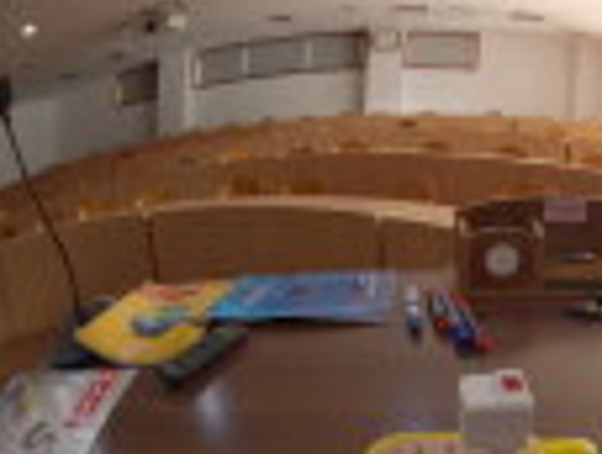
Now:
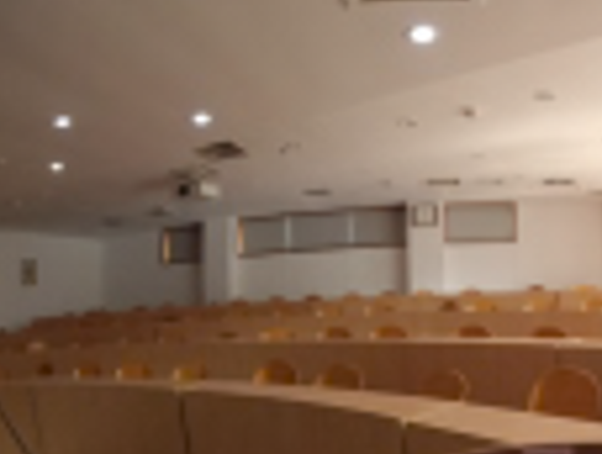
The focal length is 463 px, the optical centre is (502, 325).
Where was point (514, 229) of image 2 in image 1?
[476, 59]
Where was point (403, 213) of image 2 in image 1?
[364, 39]
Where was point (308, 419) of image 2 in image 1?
[282, 224]
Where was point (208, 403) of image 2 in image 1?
[177, 222]
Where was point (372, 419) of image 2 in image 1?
[348, 218]
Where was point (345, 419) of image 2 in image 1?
[321, 220]
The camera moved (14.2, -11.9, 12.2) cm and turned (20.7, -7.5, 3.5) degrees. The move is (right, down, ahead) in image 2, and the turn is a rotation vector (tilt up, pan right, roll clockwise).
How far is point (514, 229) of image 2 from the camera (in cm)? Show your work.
Same point in image 1: (476, 59)
Lens distortion: too large to triangulate
Estimated depth ≈ 701.1 cm
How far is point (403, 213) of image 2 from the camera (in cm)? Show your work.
Same point in image 1: (364, 39)
Lens distortion: too large to triangulate
Estimated depth ≈ 709.6 cm
